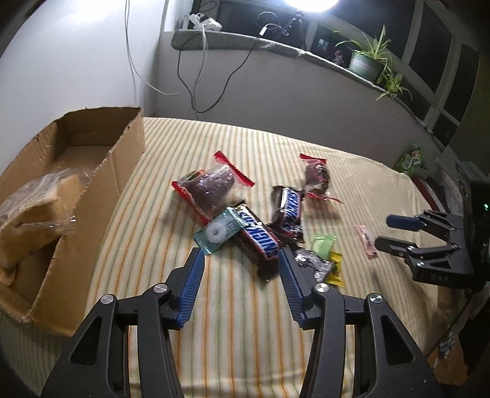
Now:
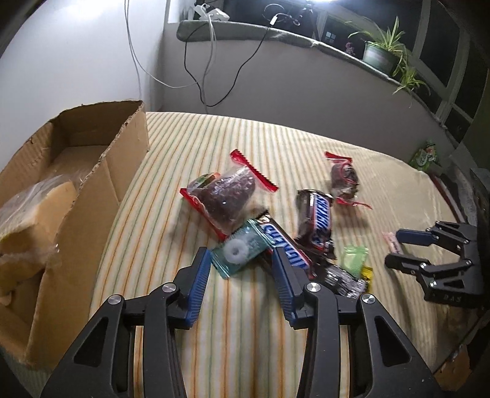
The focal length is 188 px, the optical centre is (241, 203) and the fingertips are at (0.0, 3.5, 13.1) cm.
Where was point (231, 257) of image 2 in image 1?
[212, 238]
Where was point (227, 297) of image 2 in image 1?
[208, 270]
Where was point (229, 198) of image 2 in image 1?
[211, 189]
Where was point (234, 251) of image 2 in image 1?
[215, 232]
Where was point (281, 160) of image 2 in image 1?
[260, 162]
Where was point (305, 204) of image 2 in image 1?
[278, 197]
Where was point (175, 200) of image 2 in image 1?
[167, 193]
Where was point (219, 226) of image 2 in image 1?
[203, 212]
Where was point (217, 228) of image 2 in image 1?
[201, 214]
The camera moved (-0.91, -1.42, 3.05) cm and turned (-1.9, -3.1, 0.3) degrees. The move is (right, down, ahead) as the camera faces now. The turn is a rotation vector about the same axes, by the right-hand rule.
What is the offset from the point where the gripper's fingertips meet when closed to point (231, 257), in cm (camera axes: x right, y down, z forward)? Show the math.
In image 1: (212, 238)
Lens distortion: small
Corrected for the turn = (212, 238) rotated by (1.9, 3.1, -0.3) degrees = (223, 231)
Shift in y = 231 - 257 = -26 px
Pixels from centre = 231 - 203 = 28 px
Depth = (focal length * move down - pixels from centre * move ahead) / shift = (188 * (-1.42) - 28 * 3.05) / (-26) = (-266.96 - 85.4) / (-26) = -352.36 / (-26) = 13.6 cm
Right of the camera = (x - centre x) * depth / focal length = (231 - 241) * 13.6 / 188 = -0.7 cm
Down from the camera = (y - centre y) * depth / focal length = (257 - 203) * 13.6 / 188 = 3.9 cm
Offset = (right, down, depth) - fingertips = (-0.7, 3.9, 13.6) - (0.0, 3.5, 13.1) = (-0.7, 0.4, 0.5) cm
Between the fingers? yes
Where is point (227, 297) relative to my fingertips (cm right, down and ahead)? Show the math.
In image 1: (208, 270)
Lens distortion: too large to triangulate
Depth by eye ≈ 11.7 cm
Right of the camera ≈ -1.0 cm
Down from the camera ≈ 6.4 cm
Offset = (right, down, depth) - fingertips = (-1.0, 6.4, 11.7) - (0.0, 3.5, 13.1) = (-1.0, 2.9, -1.4) cm
Between the fingers? no
